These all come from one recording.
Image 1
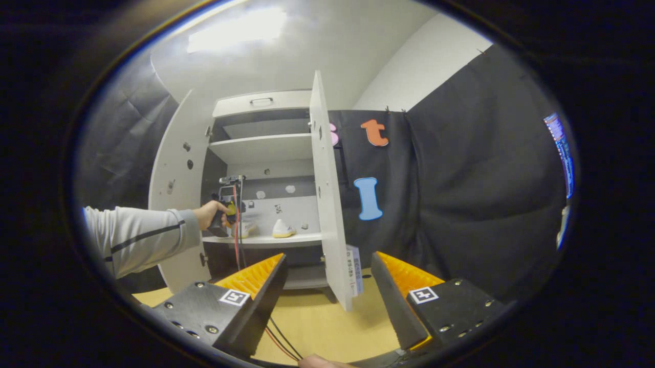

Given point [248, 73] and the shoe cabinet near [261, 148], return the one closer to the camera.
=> The shoe cabinet near [261, 148].
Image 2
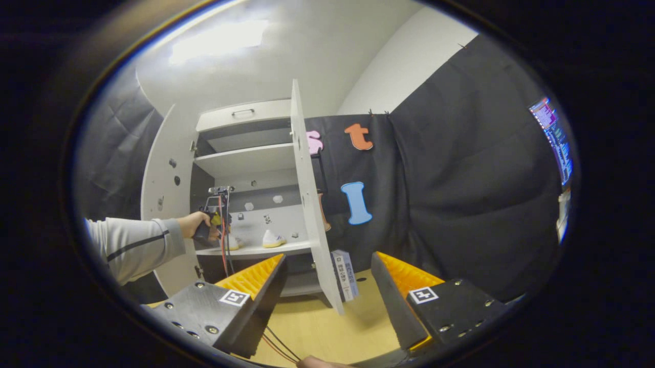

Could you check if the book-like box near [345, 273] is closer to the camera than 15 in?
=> No.
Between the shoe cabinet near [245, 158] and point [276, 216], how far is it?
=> Around 14.3 in.
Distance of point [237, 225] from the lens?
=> Around 29.4 in.
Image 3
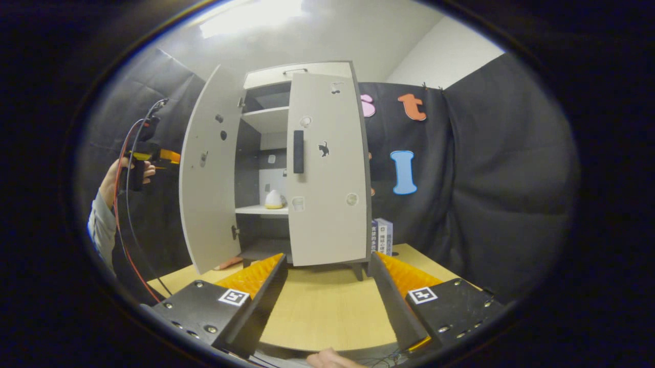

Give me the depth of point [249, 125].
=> Around 26.7 in.
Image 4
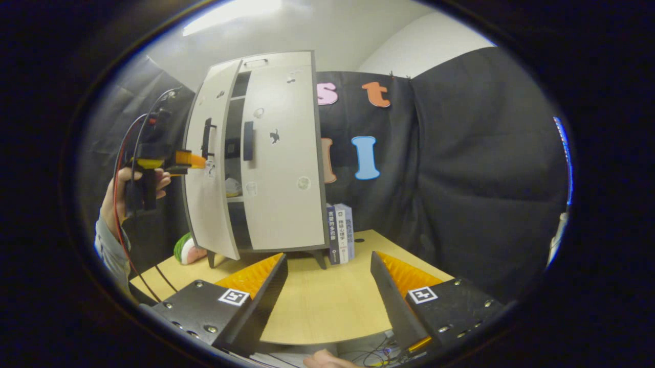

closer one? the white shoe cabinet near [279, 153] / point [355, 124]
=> The white shoe cabinet near [279, 153].
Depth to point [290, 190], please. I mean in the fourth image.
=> Around 19.9 in.
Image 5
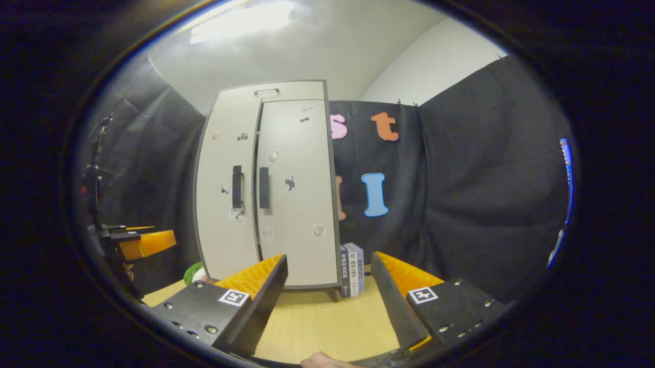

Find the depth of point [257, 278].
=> Around 3.7 in.
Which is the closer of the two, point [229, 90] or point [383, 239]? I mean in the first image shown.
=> Point [383, 239].
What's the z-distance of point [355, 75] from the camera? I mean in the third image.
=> Around 22.1 in.
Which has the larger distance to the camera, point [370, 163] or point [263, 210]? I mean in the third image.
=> Point [370, 163].
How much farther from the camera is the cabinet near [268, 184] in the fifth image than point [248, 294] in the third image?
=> 17.0 in.
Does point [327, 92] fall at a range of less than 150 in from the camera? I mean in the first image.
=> Yes.
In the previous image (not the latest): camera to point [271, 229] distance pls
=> Around 19.7 in.
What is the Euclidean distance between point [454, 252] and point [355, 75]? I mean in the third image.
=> Around 55.2 in.
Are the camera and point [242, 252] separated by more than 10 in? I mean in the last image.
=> Yes.
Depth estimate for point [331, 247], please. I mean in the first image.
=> Around 14.8 in.
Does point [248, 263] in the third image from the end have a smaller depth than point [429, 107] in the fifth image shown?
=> Yes.
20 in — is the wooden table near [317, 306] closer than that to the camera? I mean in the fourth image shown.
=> Yes.
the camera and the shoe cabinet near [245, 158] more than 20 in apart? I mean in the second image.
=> Yes.
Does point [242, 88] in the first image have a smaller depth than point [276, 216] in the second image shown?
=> No.
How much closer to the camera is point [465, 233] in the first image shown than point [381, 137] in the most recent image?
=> 16.0 in.
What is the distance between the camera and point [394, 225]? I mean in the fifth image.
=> Around 39.4 in.
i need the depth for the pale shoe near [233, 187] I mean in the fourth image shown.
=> Around 20.9 in.
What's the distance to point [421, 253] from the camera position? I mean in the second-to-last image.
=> Around 39.9 in.
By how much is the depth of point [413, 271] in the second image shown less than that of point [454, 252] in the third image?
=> 30.0 in.
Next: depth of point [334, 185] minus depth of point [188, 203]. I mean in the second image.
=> Around 24.5 in.
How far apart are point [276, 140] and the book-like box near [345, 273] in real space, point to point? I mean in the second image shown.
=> Around 33.3 in.
